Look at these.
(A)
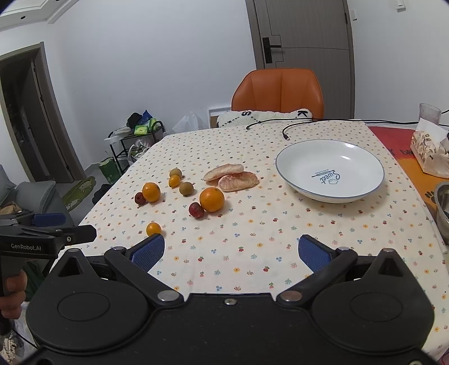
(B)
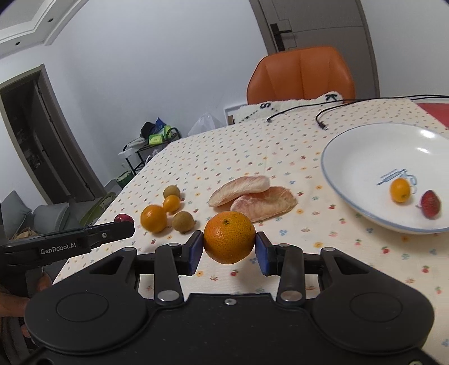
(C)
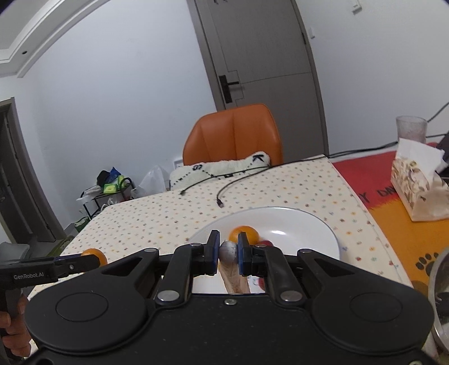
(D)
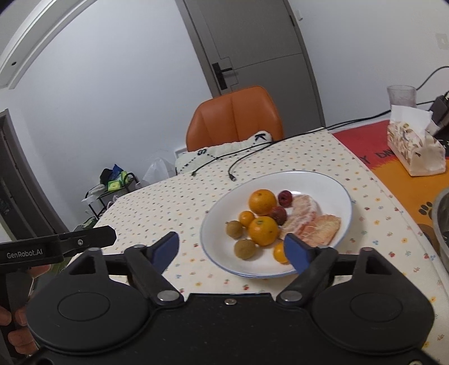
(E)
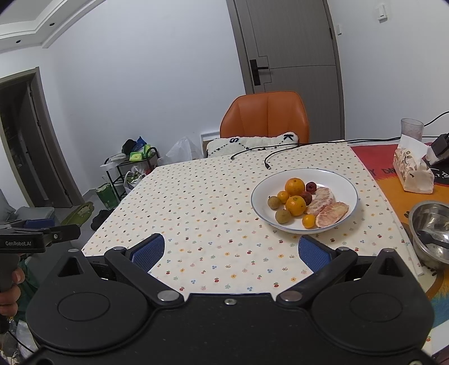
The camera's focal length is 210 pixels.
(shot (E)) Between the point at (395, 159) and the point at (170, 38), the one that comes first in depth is the point at (395, 159).
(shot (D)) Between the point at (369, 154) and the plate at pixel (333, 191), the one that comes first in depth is the plate at pixel (333, 191).
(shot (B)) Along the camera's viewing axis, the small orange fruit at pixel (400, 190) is 159 millimeters out.
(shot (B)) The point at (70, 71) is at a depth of 1716 millimeters.
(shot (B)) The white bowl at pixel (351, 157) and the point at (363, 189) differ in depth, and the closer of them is the point at (363, 189).
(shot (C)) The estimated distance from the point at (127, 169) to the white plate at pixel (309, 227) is 2030 millimeters.
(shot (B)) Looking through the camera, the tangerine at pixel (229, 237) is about 129 millimeters away.
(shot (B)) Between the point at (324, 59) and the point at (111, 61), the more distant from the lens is the point at (111, 61).
